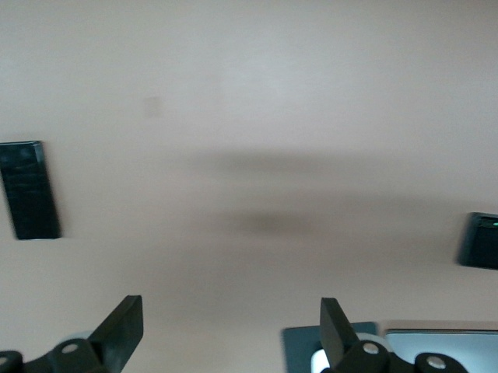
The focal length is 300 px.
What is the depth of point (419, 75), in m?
0.40
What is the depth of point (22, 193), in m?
0.47
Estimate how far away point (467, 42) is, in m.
0.39
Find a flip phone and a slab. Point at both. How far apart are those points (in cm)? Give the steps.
Flip phone: pixel (479, 242), depth ≈ 45.3 cm
Slab: pixel (29, 200), depth ≈ 47.1 cm
Gap across the image ≈ 69.9 cm
Depth gap = 47.1 - 45.3 = 1.8 cm
Total distance = √(gap across the image² + depth gap²) = √(69.9² + 1.8²) = 69.9 cm
